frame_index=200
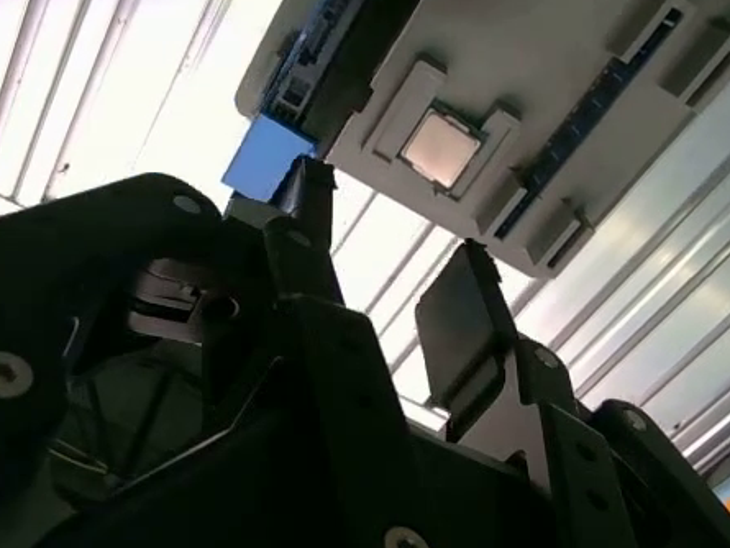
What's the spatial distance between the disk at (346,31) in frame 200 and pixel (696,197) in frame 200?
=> As the crow flies, the disk at (346,31) in frame 200 to pixel (696,197) in frame 200 is 27.5 cm.
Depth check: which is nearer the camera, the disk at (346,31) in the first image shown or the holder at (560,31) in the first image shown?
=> In the comparison between the disk at (346,31) in the first image shown and the holder at (560,31) in the first image shown, the closer to the camera is the disk.
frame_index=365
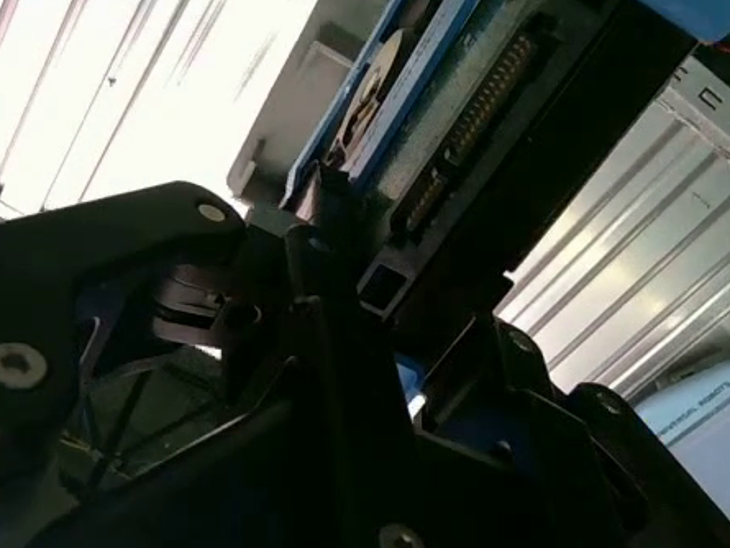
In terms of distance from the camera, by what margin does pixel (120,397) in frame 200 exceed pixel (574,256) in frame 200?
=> The offset in depth of pixel (120,397) in frame 200 relative to pixel (574,256) in frame 200 is 106.8 cm.
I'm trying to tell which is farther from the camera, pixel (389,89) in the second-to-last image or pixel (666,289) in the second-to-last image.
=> Between pixel (389,89) in the second-to-last image and pixel (666,289) in the second-to-last image, the more distant from the lens is pixel (666,289) in the second-to-last image.
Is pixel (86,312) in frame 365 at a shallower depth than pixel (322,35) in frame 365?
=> yes
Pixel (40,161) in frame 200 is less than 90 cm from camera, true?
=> yes
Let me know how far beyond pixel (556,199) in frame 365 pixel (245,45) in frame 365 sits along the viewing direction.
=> The distance from the camera to pixel (245,45) in frame 365 exceeds that to pixel (556,199) in frame 365 by 33.7 cm.
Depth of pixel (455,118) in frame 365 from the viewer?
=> Seen from the camera, pixel (455,118) in frame 365 lies at a depth of 12.1 cm.
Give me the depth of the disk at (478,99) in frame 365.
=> The distance from the camera to the disk at (478,99) in frame 365 is 11.6 cm.
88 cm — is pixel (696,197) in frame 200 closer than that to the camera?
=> yes
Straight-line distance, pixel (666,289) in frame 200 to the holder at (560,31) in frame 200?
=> Measured point to point, pixel (666,289) in frame 200 and the holder at (560,31) in frame 200 are 17.8 cm apart.
